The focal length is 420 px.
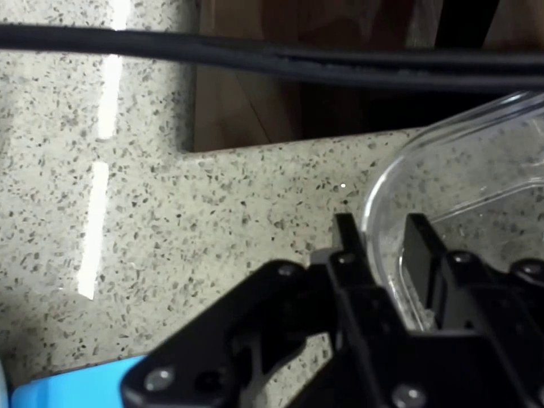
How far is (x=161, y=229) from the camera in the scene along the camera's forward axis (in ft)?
0.761

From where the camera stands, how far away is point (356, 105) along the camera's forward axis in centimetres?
112.0

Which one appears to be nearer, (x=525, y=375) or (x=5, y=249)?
(x=525, y=375)

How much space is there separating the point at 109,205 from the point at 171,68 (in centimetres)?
9.2

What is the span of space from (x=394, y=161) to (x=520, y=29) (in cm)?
114.8

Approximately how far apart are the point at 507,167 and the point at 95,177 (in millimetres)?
225

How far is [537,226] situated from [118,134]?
0.763ft

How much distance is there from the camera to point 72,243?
0.242 metres

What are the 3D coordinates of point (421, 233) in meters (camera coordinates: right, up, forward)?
(0.054, -0.011, 0.147)

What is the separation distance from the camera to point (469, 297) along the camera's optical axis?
0.323ft

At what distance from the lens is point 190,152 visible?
245mm

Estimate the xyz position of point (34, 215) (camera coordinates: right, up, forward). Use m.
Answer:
(-0.136, -0.006, 0.254)

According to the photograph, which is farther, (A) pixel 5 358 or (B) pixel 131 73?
(B) pixel 131 73

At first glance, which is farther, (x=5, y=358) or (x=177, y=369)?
(x=5, y=358)

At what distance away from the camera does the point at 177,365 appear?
8.7 centimetres

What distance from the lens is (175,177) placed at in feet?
0.786

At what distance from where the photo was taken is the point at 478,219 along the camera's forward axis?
0.194m

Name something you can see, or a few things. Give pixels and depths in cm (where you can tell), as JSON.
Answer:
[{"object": "transparent bowl", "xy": [527, 217]}, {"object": "speckled counter", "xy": [261, 204], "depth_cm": 22.3}]
